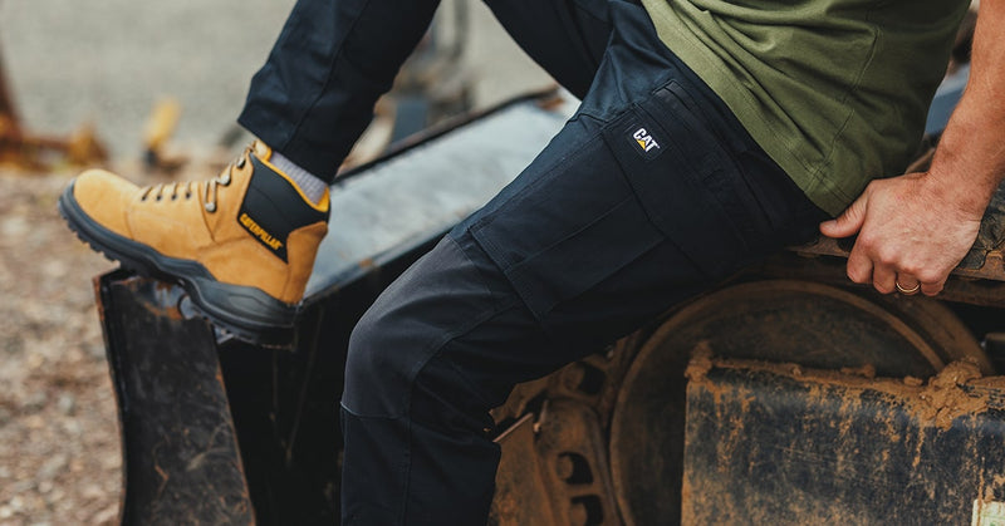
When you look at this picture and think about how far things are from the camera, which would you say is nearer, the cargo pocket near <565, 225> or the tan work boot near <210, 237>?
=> The cargo pocket
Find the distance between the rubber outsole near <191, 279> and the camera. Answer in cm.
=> 189.3 cm
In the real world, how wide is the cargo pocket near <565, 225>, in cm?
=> 15.1 cm
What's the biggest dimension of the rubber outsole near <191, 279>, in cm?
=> 31.8 cm
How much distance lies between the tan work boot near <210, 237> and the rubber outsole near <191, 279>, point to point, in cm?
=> 5.4 cm
